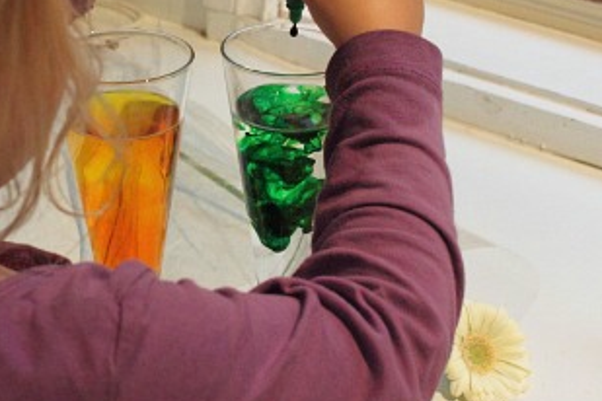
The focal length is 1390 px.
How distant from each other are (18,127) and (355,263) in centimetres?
17

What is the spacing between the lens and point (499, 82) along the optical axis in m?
1.16

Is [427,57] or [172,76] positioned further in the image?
[172,76]

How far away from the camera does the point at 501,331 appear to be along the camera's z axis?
91cm

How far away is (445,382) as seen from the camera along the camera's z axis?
91cm

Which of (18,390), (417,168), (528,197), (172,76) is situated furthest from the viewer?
(528,197)

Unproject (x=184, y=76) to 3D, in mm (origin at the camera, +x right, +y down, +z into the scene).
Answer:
(-75, -79, 884)

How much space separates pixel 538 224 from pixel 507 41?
0.21 meters

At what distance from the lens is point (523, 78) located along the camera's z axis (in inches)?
45.4

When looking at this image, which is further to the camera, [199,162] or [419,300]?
[199,162]

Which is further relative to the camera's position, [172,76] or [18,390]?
[172,76]

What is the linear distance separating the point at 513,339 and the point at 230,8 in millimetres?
486

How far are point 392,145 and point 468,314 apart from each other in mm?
276

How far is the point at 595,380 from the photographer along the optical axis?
92 cm

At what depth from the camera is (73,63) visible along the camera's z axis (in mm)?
595

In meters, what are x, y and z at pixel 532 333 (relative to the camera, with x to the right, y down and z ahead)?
(0.16, 0.09, 0.96)

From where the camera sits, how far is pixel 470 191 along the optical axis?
3.62 ft

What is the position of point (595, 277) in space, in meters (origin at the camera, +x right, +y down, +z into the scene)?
(0.21, 0.06, 1.01)

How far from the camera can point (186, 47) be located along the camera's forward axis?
91 centimetres

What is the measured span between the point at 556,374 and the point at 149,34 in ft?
1.16

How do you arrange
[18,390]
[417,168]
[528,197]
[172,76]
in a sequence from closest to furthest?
[18,390] → [417,168] → [172,76] → [528,197]

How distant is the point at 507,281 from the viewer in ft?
3.31

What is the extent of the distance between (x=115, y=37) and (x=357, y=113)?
300 millimetres
